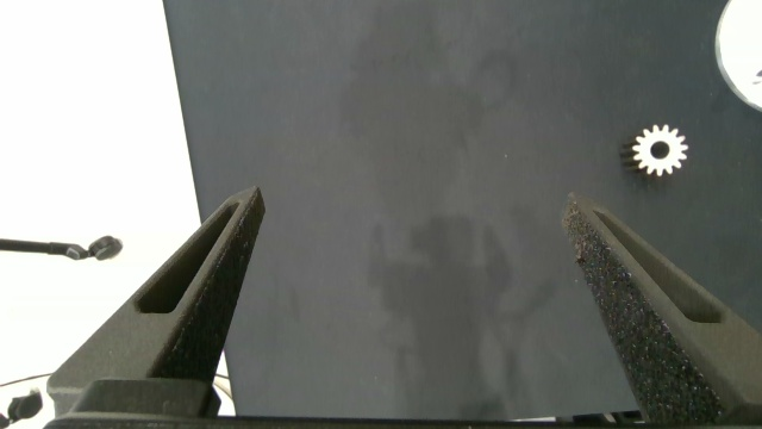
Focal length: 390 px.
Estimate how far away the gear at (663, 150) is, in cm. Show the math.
Actual size ≈ 4.0 cm
Edges: (634, 150), (684, 150)
Apparent size = 684 − 634 = 50 px
Distance from the camera = focal length × actual size / apparent size = 390 × 4.0 / 50 = 31.2 cm
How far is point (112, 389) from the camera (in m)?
0.063
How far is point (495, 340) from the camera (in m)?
0.370
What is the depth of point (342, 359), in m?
0.392
